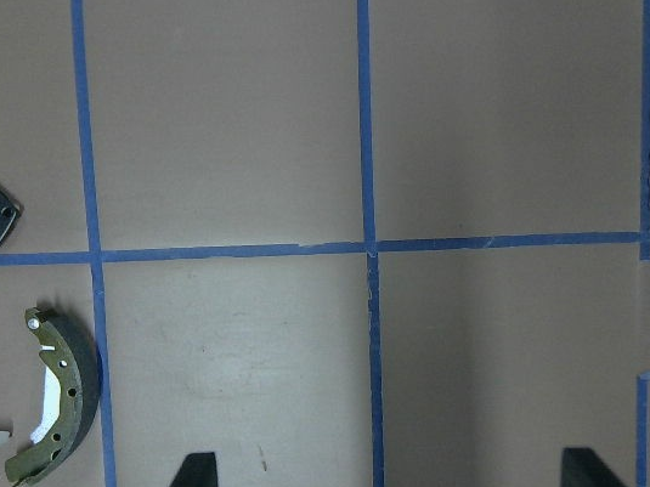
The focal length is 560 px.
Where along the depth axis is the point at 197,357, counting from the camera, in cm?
49.7 cm
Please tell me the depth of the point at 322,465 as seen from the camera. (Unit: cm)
50.2 cm
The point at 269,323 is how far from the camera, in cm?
49.5 cm
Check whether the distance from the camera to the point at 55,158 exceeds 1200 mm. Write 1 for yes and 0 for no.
0
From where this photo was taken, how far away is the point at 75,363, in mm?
478 mm
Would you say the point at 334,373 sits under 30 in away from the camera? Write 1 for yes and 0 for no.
1
